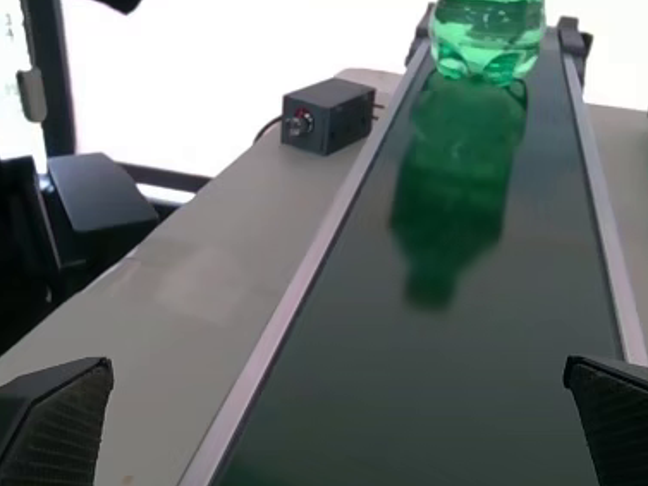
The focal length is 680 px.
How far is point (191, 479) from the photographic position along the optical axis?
0.123 meters

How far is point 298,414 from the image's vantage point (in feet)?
0.458

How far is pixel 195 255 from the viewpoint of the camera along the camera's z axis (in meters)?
0.349

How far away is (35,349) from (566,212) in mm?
214

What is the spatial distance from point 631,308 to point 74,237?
498 mm

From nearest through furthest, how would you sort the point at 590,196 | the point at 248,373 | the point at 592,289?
the point at 248,373, the point at 592,289, the point at 590,196

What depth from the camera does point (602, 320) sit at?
0.173 m

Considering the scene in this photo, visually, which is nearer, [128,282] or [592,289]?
[592,289]

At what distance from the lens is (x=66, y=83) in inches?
40.09

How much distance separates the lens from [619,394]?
0.089 metres

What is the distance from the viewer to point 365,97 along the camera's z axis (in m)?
0.496

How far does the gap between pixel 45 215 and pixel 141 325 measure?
0.458 meters

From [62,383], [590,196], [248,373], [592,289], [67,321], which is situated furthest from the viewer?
[67,321]

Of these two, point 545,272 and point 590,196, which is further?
point 590,196

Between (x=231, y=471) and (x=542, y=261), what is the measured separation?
0.111 meters

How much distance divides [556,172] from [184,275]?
174 mm

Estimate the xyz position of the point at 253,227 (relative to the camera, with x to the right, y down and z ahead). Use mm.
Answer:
(-40, -8, 383)

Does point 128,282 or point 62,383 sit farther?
point 128,282

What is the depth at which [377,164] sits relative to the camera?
10.12 inches

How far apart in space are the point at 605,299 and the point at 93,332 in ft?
0.670

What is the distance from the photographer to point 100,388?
0.095 m

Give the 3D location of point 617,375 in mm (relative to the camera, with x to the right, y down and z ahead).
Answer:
(39, 18, 91)

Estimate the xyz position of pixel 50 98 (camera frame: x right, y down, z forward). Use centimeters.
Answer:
(-41.6, -21.9, 103.1)
